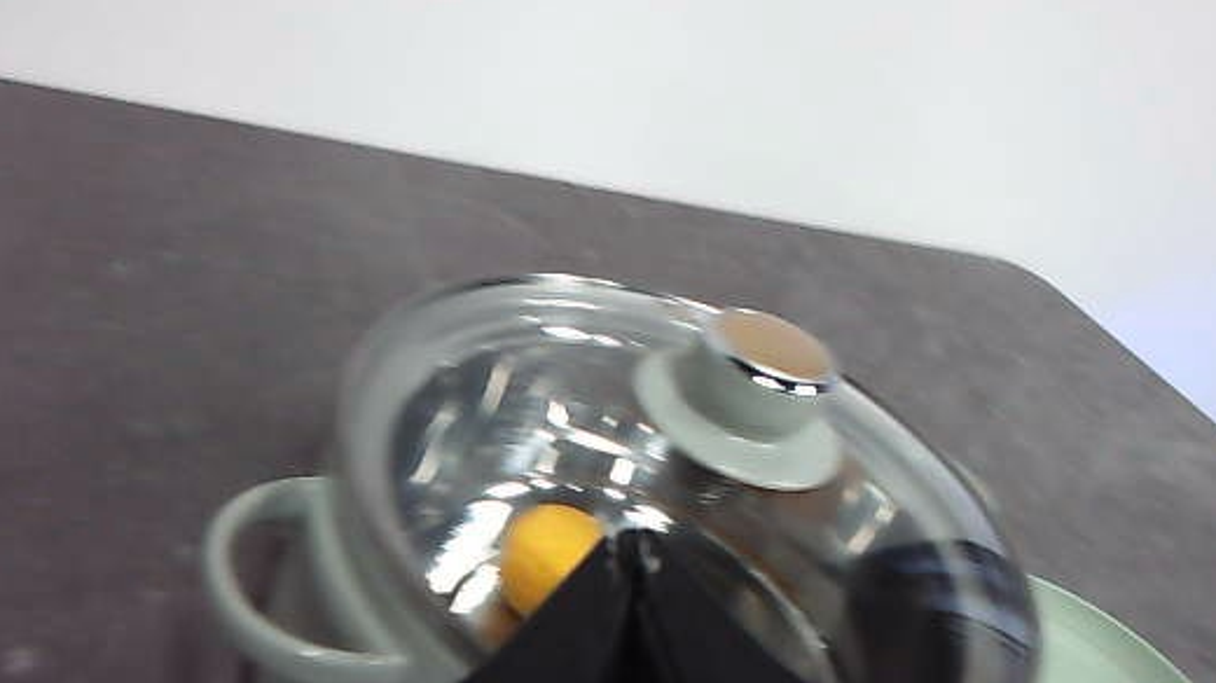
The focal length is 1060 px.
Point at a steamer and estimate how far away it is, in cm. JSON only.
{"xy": [384, 571], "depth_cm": 27.7}
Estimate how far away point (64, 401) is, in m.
0.479
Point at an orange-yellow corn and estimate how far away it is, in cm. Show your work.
Location: (548, 550)
Edge pixels: (498, 591), (577, 508)
Apparent span = √((577 - 498)² + (591 - 508)²) = 115 px
Real span ≈ 4.0 cm
Depth = focal length × real span / apparent span = 1060 × 4.0 / 115 = 36.9 cm
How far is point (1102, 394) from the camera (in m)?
0.915
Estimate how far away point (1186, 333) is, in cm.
135.2
